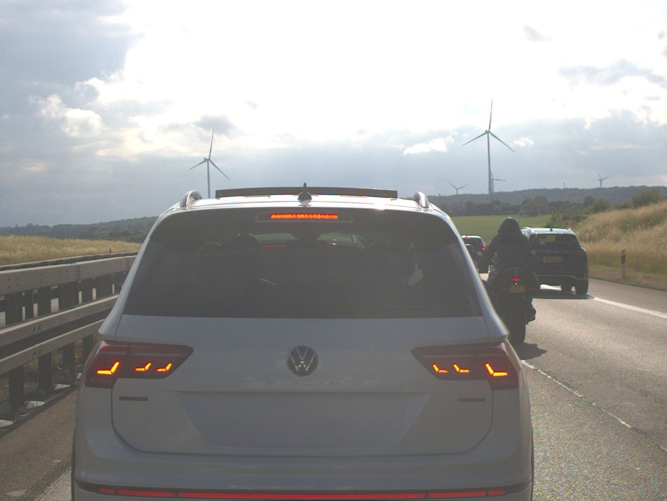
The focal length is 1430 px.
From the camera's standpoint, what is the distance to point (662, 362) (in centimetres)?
1665

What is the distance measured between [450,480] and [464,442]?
15 centimetres

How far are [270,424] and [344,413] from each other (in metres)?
0.26

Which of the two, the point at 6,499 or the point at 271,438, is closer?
the point at 271,438

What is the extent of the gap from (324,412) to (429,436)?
399 mm

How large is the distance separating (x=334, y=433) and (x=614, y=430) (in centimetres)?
617

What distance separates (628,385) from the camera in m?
13.9

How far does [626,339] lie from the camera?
20273 millimetres

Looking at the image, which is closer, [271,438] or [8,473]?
[271,438]

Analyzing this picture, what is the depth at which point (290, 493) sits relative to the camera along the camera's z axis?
17.2ft

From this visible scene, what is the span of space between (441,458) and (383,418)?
374mm

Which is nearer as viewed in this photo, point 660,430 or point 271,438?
point 271,438

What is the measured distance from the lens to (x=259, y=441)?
198 inches

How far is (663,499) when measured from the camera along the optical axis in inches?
316

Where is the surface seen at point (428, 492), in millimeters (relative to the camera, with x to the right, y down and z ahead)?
(346, 879, 5225)

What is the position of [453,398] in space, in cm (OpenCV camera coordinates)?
(42, 52, 503)

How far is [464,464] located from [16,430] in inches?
277

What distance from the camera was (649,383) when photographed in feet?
46.3

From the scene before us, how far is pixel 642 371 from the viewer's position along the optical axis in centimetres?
1544

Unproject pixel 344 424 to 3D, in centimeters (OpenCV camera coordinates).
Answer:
(4, 61, 504)

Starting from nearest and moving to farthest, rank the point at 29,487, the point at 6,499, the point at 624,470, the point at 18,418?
the point at 6,499 → the point at 29,487 → the point at 624,470 → the point at 18,418

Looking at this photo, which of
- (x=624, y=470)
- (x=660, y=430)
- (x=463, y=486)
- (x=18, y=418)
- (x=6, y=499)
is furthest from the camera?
(x=18, y=418)

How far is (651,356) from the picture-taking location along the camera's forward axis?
1721 centimetres
